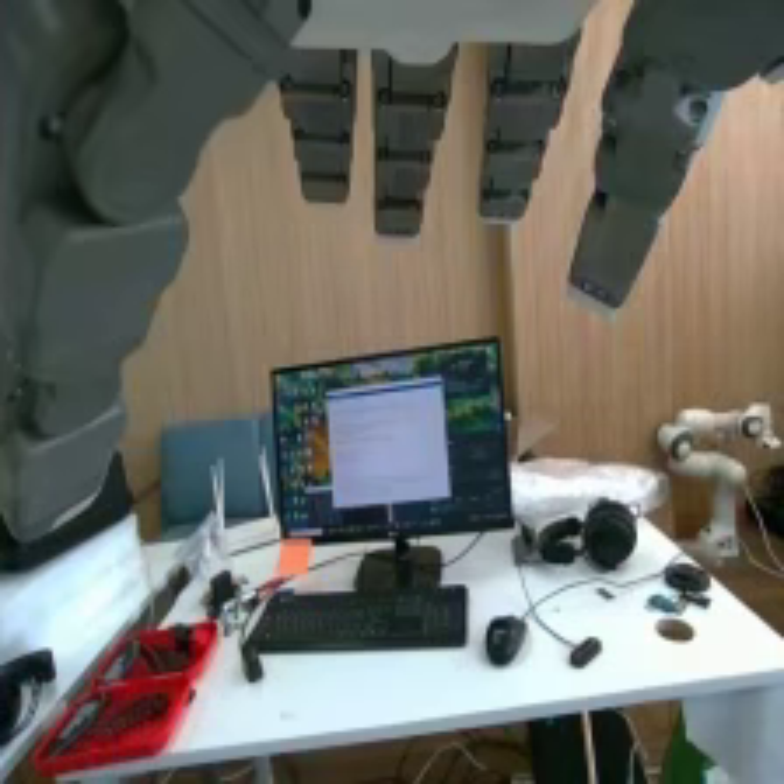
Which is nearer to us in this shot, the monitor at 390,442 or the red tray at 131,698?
The red tray.
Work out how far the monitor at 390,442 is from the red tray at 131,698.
617 millimetres.
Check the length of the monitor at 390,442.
531 millimetres.
